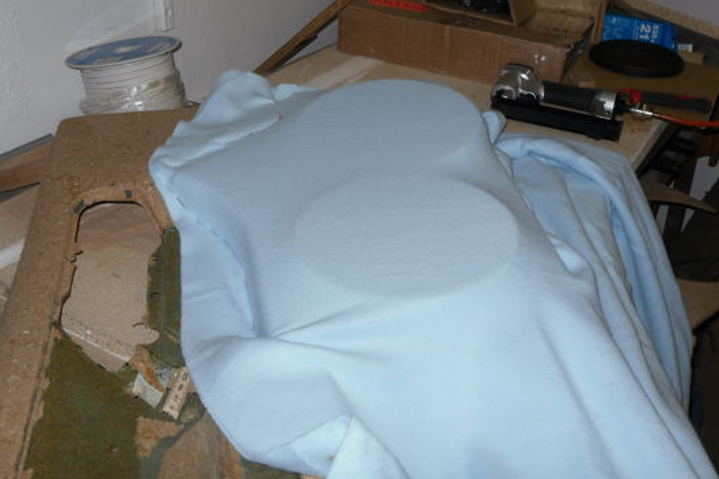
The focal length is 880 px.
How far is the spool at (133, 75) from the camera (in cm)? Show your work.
Edge pixels: (65, 59), (180, 48)
True span ≈ 17.0 cm
Span in the image = √((180 − 65)² + (59 − 48)²) = 116 px
Depth = focal length × true span / span in the image = 880 × 17.0 / 116 = 129.0 cm
